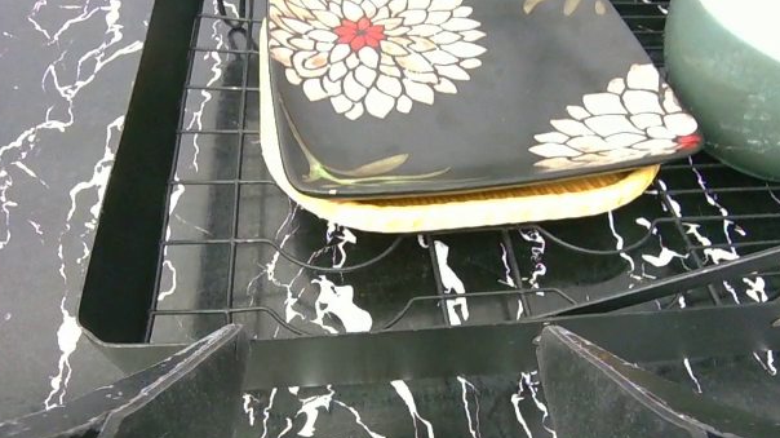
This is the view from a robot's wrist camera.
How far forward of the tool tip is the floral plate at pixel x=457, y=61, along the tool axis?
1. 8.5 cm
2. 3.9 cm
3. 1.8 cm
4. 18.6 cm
4. 18.6 cm
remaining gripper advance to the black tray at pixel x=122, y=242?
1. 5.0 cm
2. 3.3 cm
1. 5.0 cm
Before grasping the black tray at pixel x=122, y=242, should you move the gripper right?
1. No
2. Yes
1. No
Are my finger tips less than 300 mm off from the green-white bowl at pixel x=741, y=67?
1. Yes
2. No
1. Yes
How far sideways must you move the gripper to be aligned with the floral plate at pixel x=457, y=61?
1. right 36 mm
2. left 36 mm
1. right 36 mm
